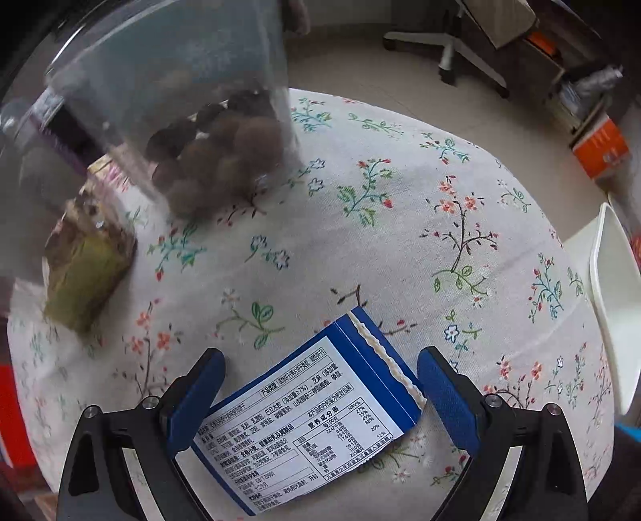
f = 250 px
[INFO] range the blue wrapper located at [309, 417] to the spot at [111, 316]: 123 millimetres
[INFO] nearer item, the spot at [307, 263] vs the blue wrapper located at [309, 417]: the blue wrapper located at [309, 417]
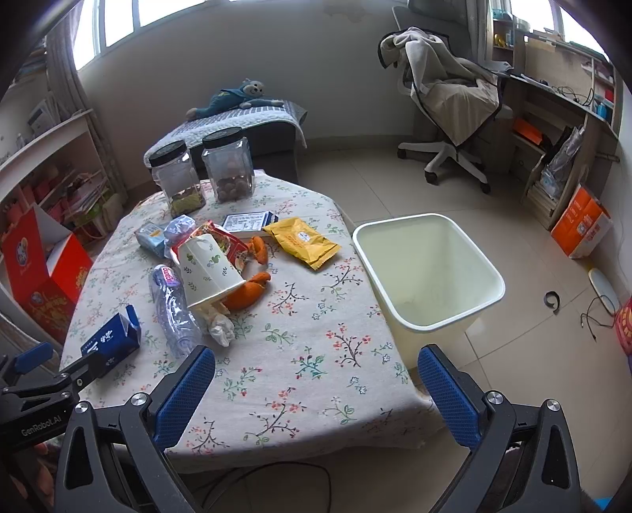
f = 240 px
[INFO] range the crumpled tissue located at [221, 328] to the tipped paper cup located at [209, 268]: 73 millimetres
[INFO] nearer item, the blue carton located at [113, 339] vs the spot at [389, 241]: the blue carton located at [113, 339]
